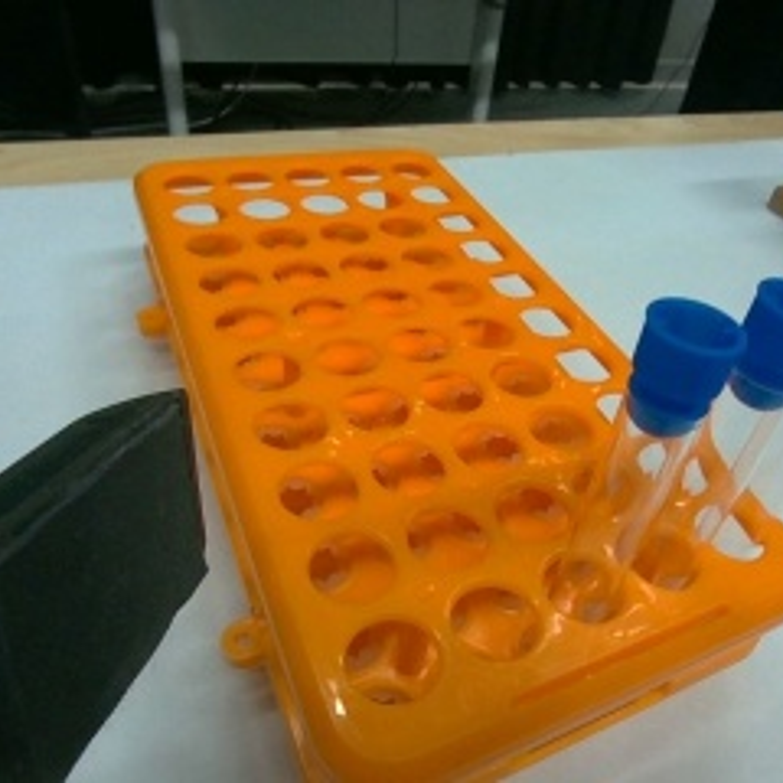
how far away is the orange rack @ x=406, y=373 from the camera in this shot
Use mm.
In this image, the depth of the orange rack @ x=406, y=373 is roughly 201 mm.
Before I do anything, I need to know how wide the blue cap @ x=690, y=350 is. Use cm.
To fit around the blue cap @ x=690, y=350, the fingers should spread 1.5 cm.
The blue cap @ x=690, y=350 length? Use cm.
From one end to the other, the blue cap @ x=690, y=350 is roughly 2.3 cm.
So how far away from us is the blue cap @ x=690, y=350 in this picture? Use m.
Along the camera's viewing axis, the blue cap @ x=690, y=350 is 0.108 m out.
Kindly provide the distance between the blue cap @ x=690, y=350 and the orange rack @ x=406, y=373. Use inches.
distance from the blue cap @ x=690, y=350 to the orange rack @ x=406, y=373 is roughly 4.2 in
